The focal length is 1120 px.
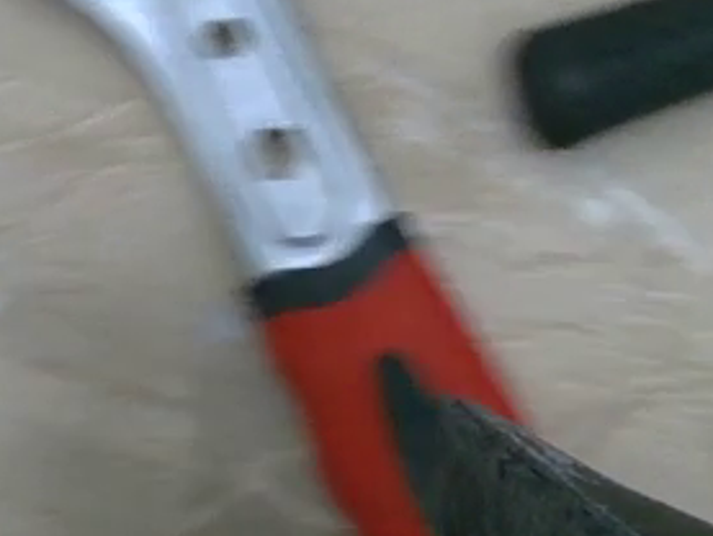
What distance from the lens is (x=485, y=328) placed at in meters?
0.198

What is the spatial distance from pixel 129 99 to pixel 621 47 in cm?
8.0

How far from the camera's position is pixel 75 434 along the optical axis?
0.623 feet

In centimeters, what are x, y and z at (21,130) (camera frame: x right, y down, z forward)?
(-5.8, -2.4, 18.7)

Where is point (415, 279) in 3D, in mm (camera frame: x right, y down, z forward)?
(8, 2, 183)

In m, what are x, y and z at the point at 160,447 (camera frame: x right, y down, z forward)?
(-0.034, 0.031, 0.192)

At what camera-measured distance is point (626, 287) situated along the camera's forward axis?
201 millimetres

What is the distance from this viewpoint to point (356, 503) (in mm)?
185

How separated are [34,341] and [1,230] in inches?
0.79

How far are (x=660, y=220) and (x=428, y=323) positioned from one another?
48 millimetres

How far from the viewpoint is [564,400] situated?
20.1cm

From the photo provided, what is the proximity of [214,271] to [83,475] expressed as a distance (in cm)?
4.2

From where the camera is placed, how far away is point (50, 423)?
18.9 centimetres

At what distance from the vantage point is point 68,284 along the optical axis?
0.620 ft

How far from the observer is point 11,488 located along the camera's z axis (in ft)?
0.619

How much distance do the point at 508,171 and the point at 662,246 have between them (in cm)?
2.9

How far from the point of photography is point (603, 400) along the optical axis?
0.661 feet

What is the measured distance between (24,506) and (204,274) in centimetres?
5.1
